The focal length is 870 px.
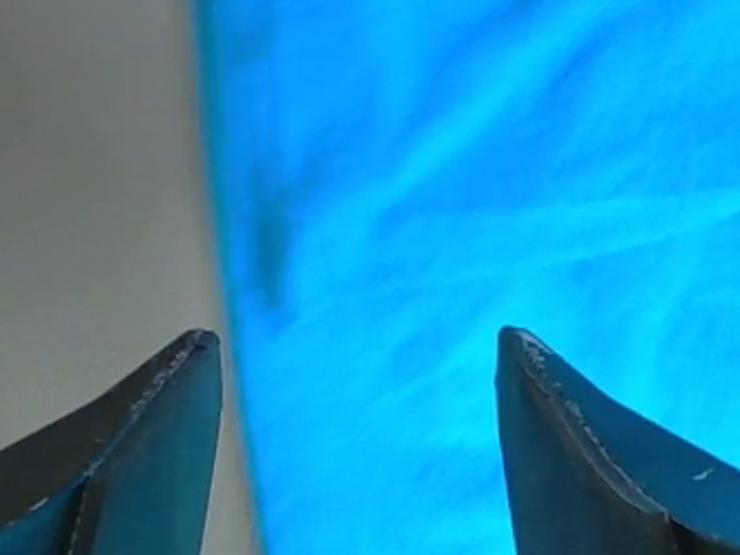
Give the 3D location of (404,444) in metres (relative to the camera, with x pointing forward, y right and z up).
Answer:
(0.259, 0.010, -0.049)

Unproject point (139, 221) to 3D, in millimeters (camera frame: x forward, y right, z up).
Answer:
(219, -58, 14)

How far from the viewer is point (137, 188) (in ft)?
0.70

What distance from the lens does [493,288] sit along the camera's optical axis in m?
0.24

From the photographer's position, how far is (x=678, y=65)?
0.752ft

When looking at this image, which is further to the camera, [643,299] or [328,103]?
[643,299]

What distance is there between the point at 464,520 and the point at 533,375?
0.543ft

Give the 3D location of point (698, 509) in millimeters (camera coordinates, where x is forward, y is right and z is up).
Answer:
(75, 28, -20)

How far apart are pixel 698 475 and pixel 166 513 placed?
0.208 feet

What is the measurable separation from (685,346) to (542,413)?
0.17 metres

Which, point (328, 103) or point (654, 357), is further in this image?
point (654, 357)

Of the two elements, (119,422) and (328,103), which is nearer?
(119,422)

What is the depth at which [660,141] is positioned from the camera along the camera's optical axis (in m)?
0.24

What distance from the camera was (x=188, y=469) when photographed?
0.12 metres

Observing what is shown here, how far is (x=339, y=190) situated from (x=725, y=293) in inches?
4.84

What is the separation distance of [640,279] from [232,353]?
0.12 metres

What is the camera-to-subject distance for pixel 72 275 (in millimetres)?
220

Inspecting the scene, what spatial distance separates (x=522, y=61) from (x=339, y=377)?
0.10m

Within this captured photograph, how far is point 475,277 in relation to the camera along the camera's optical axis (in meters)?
0.24

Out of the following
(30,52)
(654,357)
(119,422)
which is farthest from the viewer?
(654,357)

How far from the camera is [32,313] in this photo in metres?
0.22

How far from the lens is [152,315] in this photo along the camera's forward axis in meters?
0.23

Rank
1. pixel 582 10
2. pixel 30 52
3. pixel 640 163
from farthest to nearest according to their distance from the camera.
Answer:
pixel 640 163 → pixel 582 10 → pixel 30 52
